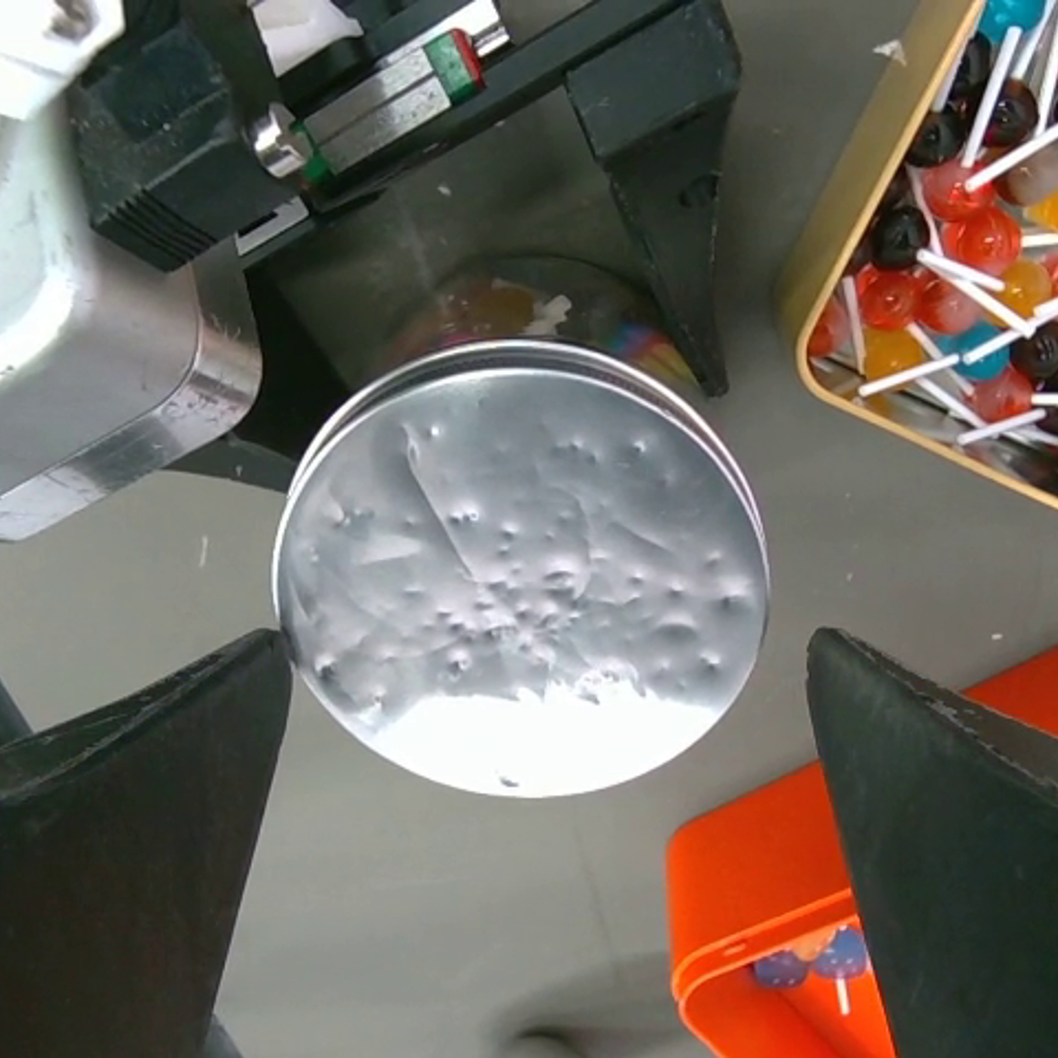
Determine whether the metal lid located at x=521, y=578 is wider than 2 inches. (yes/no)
Yes
